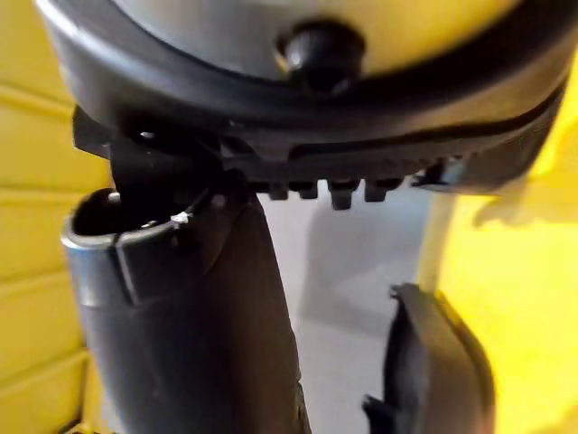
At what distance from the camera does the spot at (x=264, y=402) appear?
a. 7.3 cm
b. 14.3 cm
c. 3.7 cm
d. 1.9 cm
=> a. 7.3 cm
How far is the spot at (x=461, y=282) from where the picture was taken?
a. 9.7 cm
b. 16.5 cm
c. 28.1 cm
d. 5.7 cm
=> b. 16.5 cm
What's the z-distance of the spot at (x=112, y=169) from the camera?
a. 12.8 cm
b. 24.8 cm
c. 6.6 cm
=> c. 6.6 cm
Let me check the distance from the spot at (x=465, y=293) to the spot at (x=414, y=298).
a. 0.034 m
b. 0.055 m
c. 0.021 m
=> a. 0.034 m
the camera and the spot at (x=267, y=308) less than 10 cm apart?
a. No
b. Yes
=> b. Yes
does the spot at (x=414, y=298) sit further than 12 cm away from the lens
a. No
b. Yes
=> b. Yes
